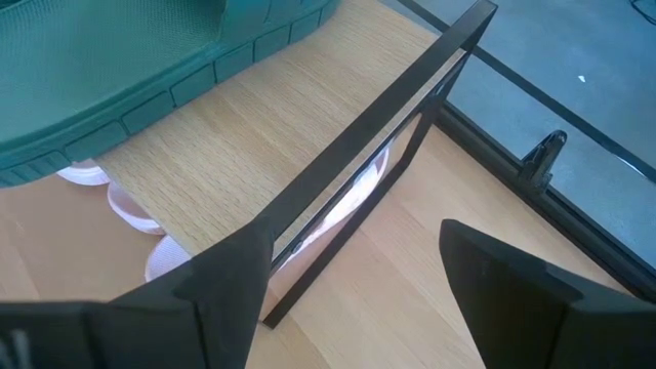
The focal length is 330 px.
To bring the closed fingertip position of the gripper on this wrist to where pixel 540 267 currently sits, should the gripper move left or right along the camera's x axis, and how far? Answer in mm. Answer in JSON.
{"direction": "right", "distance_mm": 35}

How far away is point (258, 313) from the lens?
0.098 metres

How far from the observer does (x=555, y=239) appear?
0.326 m

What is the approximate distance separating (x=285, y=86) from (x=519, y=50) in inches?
68.93

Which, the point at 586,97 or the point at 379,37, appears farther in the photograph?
the point at 586,97

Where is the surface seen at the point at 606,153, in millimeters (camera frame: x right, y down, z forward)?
(1116, -124, 1317)

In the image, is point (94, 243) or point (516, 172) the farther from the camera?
point (516, 172)

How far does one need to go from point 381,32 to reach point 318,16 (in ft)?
0.132

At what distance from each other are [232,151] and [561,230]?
13.14 inches

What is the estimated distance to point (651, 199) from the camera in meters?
1.226

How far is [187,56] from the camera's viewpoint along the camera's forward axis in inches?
5.81

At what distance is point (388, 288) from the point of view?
0.286m

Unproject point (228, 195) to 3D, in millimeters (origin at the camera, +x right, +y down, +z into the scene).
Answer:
(-44, 5, 149)

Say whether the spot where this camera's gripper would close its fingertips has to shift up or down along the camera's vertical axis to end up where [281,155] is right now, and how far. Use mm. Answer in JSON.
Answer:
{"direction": "up", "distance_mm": 32}

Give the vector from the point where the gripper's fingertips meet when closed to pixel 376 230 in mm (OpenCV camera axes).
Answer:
(36, 24, 201)

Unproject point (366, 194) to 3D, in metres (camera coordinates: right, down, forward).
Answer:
(0.034, 0.008, 0.283)

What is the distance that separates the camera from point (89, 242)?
0.279 metres

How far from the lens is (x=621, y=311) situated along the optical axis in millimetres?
48

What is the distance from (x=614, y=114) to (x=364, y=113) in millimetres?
1784

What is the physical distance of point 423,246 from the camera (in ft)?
1.007

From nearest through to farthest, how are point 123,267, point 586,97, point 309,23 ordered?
point 309,23 < point 123,267 < point 586,97

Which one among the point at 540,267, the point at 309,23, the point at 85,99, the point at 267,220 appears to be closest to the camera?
the point at 540,267

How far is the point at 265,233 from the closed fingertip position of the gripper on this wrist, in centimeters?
3.0

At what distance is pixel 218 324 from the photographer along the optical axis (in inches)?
2.76

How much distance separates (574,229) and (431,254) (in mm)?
152

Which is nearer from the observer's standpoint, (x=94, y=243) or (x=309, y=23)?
(x=309, y=23)

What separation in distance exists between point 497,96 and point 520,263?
1.524m
